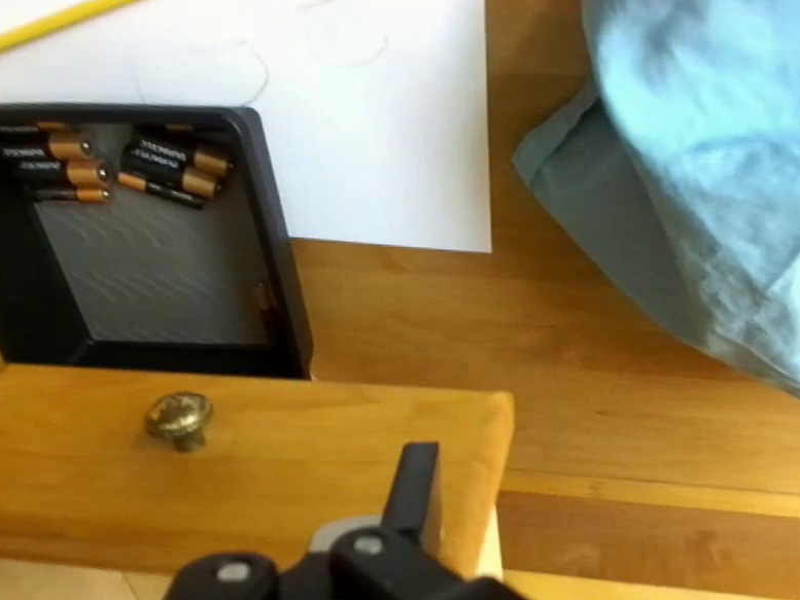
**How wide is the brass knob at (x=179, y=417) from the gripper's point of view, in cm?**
approx. 1.9cm

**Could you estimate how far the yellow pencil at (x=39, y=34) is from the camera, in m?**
approx. 0.360m

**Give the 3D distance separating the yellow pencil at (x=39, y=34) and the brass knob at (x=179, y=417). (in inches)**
approx. 9.4in

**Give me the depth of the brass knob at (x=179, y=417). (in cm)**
approx. 24.9cm

